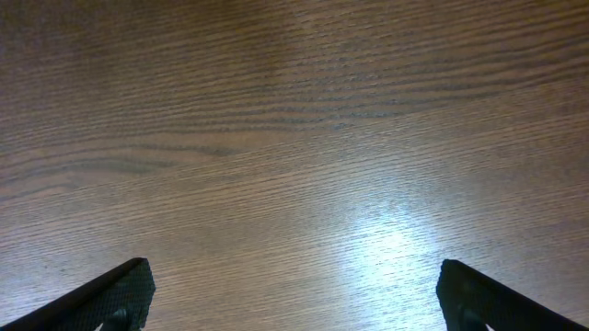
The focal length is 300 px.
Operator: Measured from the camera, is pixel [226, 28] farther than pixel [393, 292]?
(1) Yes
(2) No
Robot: (2)
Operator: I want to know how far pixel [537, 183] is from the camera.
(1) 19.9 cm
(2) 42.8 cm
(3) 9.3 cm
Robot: (1)
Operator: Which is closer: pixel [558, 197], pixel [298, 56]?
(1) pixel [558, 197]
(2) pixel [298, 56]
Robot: (2)
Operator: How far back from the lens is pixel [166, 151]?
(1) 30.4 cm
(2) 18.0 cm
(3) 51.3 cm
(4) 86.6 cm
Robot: (2)
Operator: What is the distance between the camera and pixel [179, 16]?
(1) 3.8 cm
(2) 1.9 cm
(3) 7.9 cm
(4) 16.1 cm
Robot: (4)
